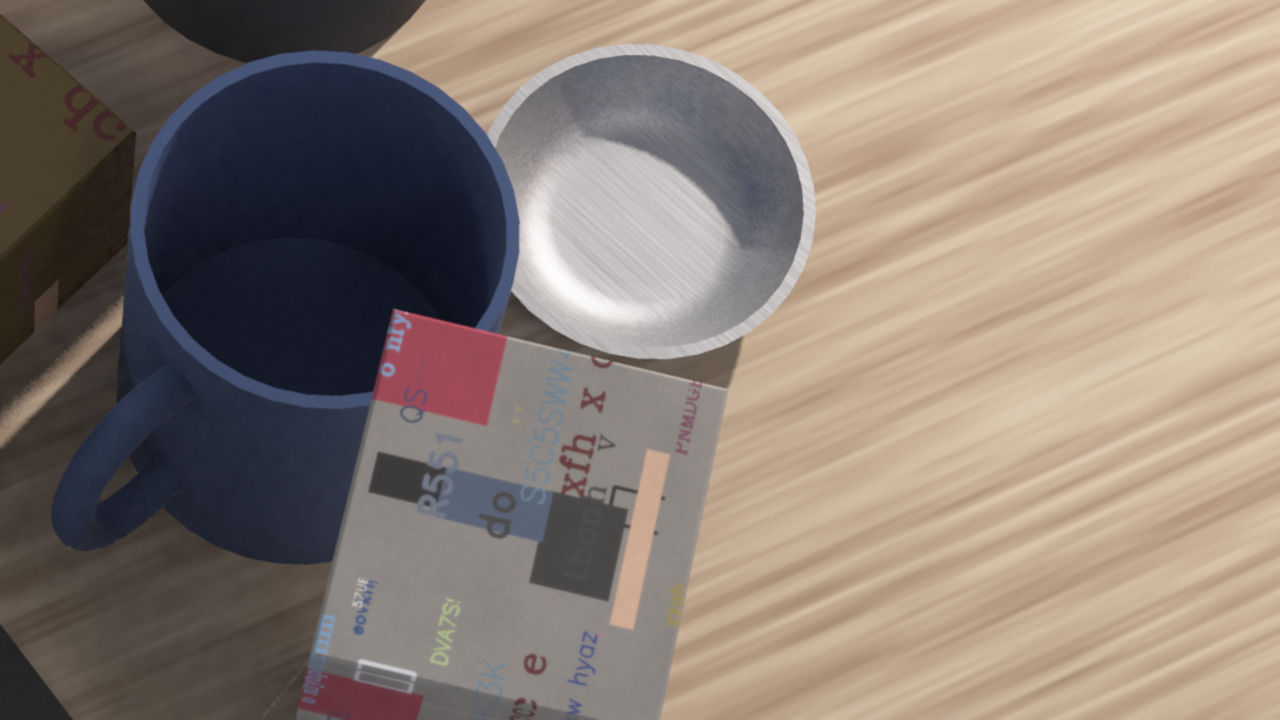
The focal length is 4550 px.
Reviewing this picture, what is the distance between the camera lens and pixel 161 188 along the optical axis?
104.7cm

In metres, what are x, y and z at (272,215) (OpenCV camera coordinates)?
(-0.090, -0.035, 1.116)

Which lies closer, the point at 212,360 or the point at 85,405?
the point at 212,360

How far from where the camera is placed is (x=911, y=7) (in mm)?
1183

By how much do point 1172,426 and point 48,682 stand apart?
28.9cm

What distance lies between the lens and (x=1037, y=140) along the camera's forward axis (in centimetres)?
117.4

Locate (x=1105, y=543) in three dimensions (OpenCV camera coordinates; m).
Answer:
(0.116, 0.046, 1.135)

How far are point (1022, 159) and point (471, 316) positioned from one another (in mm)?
164

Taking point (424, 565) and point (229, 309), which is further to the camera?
point (229, 309)

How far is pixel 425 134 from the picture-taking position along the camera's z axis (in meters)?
1.056

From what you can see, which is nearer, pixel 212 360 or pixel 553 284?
pixel 212 360

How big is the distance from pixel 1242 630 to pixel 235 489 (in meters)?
0.256

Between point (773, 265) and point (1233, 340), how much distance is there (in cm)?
12.2

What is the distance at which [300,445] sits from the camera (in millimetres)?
1028

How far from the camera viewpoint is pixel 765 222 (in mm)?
1145

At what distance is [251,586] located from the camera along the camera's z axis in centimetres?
110.0

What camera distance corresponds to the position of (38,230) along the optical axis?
41.65 inches
